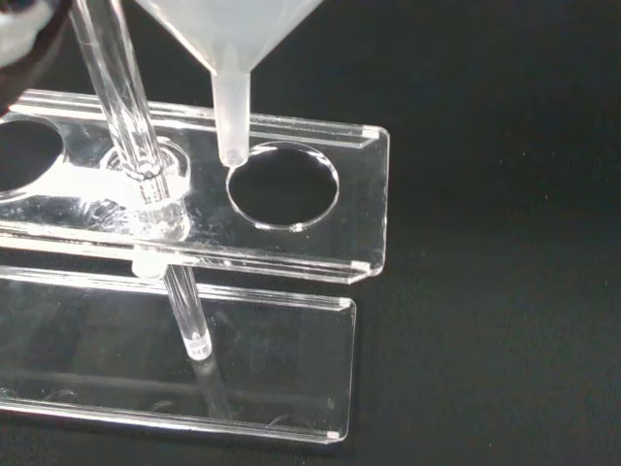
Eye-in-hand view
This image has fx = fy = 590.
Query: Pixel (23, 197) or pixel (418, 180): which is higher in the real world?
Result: pixel (23, 197)
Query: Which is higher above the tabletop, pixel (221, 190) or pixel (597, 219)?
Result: pixel (221, 190)
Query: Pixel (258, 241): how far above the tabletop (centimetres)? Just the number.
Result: 17.7
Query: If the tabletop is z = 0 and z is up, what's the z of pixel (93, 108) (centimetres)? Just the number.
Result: 17.8
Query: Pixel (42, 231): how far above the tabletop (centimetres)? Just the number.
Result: 17.7
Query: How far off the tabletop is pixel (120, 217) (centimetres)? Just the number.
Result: 17.7
